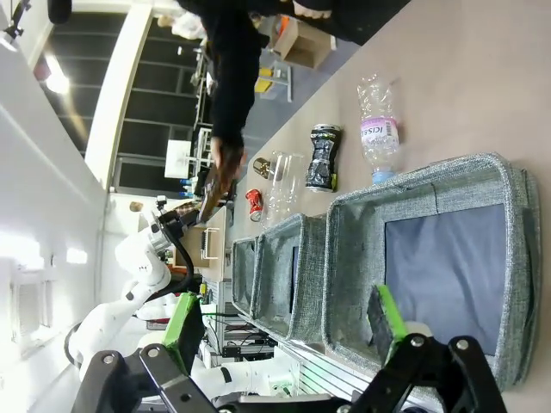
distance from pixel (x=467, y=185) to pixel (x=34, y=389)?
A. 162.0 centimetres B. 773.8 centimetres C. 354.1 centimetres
C
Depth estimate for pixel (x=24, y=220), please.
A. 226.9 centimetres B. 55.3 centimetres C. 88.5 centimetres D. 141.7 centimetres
A
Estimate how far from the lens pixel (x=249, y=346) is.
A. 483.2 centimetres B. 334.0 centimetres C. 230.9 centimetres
C
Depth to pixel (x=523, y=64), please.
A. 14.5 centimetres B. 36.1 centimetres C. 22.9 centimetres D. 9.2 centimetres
C
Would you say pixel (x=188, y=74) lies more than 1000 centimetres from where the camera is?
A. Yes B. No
B
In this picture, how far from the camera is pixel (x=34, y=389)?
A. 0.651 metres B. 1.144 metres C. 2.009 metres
C
